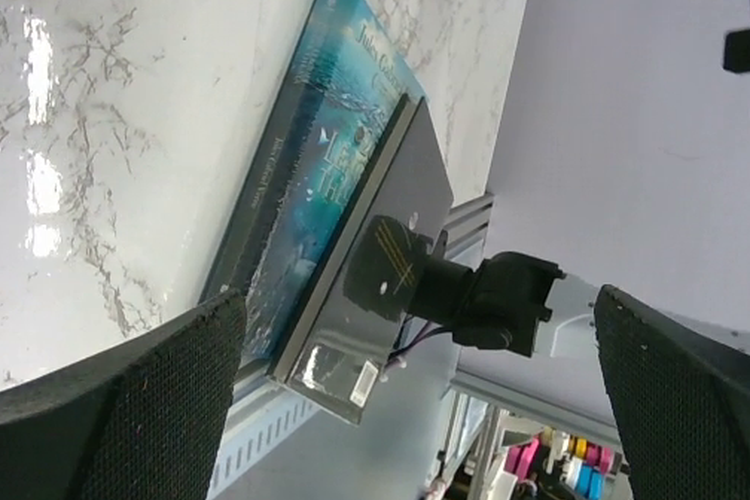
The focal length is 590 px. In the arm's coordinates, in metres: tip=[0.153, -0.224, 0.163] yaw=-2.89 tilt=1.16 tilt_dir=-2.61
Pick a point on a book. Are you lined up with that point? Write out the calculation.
Book: at (345, 82)
Spot straight below the gripper: (6, 174)
Error right in the image ≈ 0.181 m
Error up in the image ≈ -0.029 m, after correcting for the viewing angle (in raw pixels, the point is above the landing spot)
Image right, in the arm's axes = (cos(yaw), sin(yaw)) = (cos(-2.89), sin(-2.89)) = (-0.969, -0.249)
Image up, in the arm's axes = (-sin(yaw), cos(yaw)) = (0.249, -0.969)
Move = error right × image right + error up × image up = 0.181 × (-0.969, -0.249) + (-0.029) × (0.249, -0.969) = (-0.183, -0.017) m
Target = tip + move = (0.153, -0.224) + (-0.183, -0.017) = (-0.030, -0.241) m
Length of the move = √((-0.183)² + (-0.017)²) = 0.184 m
Lined up (within 0.02 m)? 0.184 ≥ 0.02, so no
